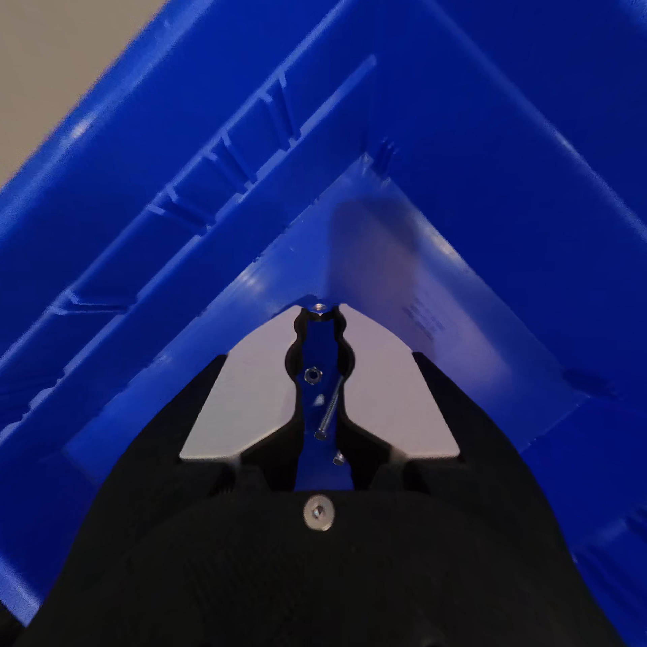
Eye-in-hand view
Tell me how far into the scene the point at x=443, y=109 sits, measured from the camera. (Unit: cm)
9.3cm

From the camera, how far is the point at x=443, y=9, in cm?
7.2cm

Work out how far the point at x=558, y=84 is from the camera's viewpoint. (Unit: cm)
6.7cm

